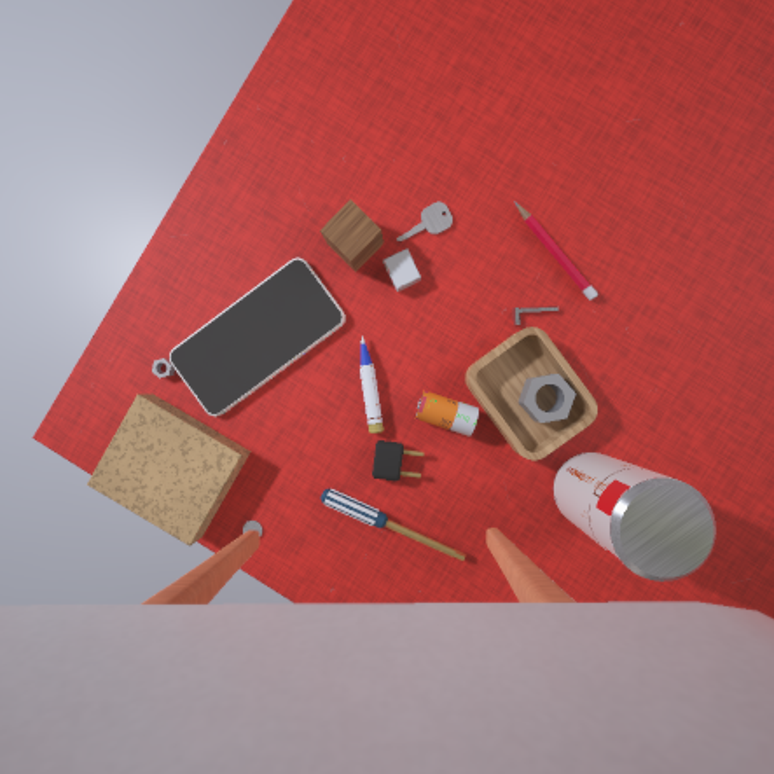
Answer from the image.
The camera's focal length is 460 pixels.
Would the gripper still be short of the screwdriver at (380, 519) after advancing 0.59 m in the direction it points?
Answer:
no
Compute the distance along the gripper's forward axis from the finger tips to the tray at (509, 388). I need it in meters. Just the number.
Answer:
0.253
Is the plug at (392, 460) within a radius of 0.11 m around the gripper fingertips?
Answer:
no
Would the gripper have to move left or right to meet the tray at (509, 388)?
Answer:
right
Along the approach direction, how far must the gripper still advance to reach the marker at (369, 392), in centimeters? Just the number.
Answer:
24.4
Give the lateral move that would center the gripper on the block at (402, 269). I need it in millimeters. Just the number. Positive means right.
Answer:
+12
